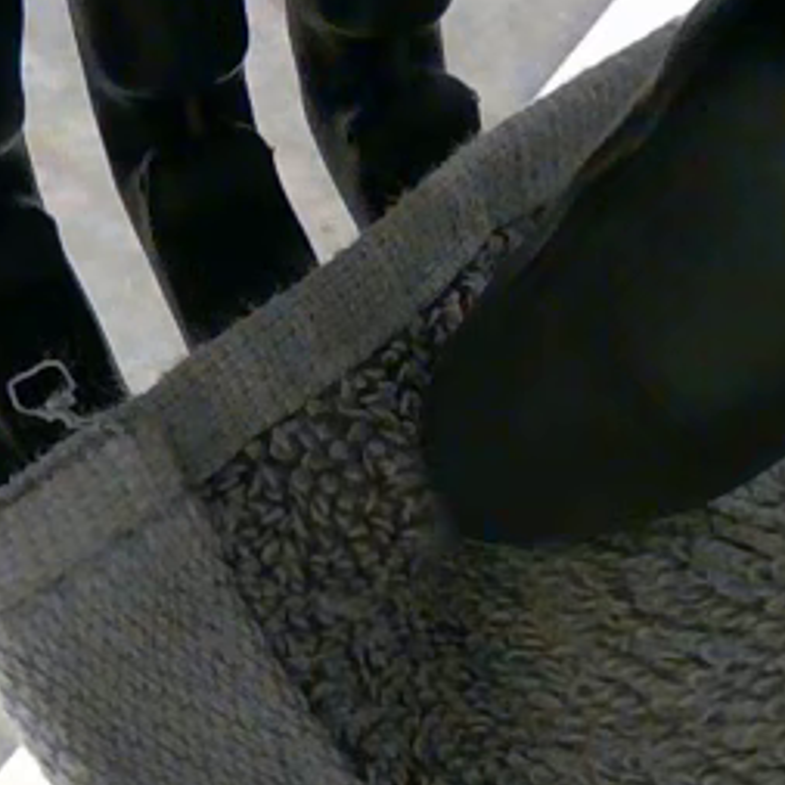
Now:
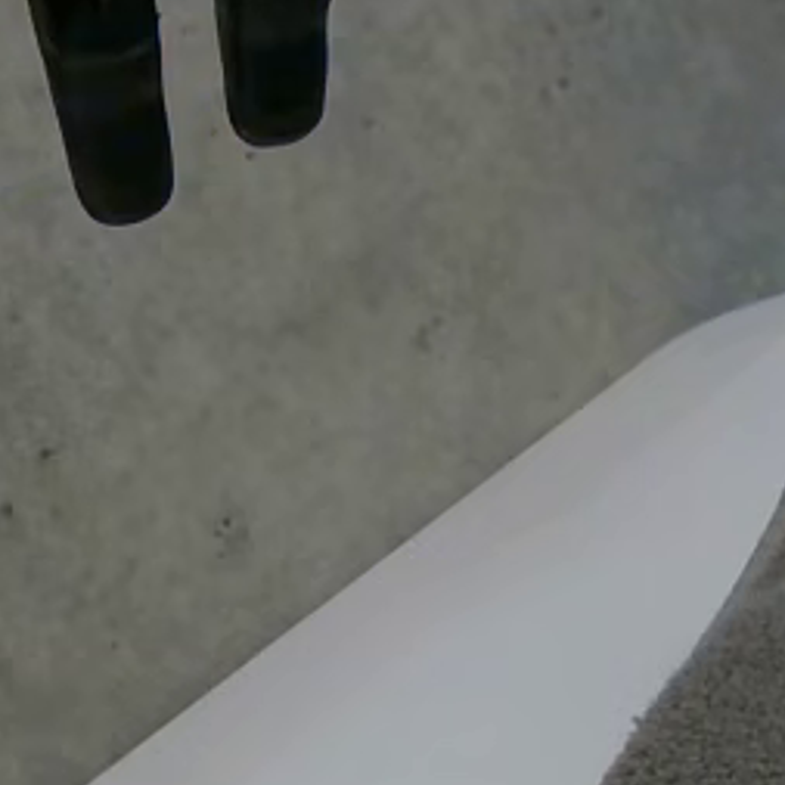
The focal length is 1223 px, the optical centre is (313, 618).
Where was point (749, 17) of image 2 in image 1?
out of view
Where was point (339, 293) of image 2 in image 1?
out of view
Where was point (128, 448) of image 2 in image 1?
out of view
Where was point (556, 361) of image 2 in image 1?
out of view
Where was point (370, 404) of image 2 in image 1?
out of view
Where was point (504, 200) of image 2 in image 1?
out of view
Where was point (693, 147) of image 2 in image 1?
out of view
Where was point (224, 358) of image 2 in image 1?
out of view
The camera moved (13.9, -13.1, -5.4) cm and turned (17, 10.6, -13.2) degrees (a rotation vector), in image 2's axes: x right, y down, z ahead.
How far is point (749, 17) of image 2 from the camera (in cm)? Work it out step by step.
Match in image 1: out of view, so can't triangulate
Depth ≈ 102.2 cm
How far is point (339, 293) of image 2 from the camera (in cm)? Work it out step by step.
Match in image 1: out of view, so can't triangulate
Depth ≈ 79.6 cm
